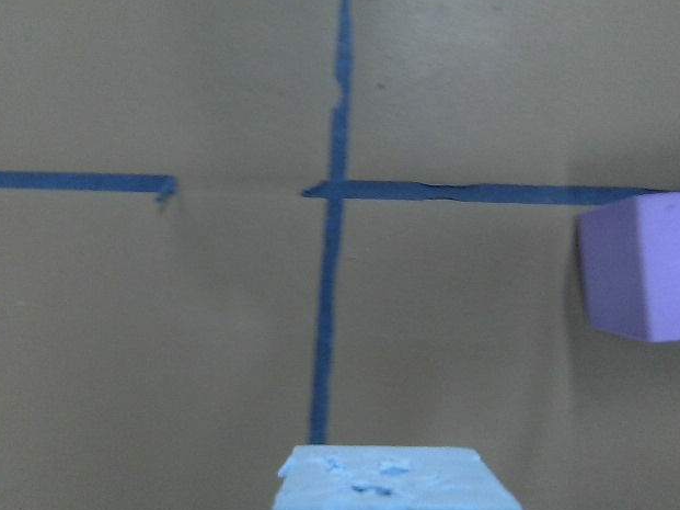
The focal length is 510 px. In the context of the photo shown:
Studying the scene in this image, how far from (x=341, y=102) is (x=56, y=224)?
6.77 inches

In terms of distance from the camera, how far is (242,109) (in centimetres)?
27.7

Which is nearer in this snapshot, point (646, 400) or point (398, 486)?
point (398, 486)

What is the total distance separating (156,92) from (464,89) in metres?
0.169

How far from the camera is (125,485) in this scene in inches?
10.84

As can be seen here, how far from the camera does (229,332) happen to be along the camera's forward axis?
27.4 centimetres

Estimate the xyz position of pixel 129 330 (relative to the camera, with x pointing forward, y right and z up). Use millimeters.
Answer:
(278, -115, -41)

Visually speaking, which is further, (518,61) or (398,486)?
(518,61)

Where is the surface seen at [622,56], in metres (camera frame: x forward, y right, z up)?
(0.266, 0.149, 0.105)

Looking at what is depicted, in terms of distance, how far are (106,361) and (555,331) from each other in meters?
0.242

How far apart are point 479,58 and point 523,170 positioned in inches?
2.55

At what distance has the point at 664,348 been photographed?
0.261 m

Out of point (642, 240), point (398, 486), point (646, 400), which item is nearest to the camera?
point (398, 486)

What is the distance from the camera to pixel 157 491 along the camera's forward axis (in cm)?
27.4

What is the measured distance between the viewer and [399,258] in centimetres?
27.0

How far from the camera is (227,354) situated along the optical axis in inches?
10.79

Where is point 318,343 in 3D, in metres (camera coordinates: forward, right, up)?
(0.271, -0.012, -0.047)

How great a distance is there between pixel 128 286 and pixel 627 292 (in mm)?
248

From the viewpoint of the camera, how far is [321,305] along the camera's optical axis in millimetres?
272

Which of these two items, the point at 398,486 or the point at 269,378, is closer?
the point at 398,486

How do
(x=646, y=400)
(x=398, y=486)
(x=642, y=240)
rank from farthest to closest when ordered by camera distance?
(x=646, y=400) > (x=642, y=240) > (x=398, y=486)

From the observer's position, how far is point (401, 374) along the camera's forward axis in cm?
26.8

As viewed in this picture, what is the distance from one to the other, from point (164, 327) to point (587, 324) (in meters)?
0.225
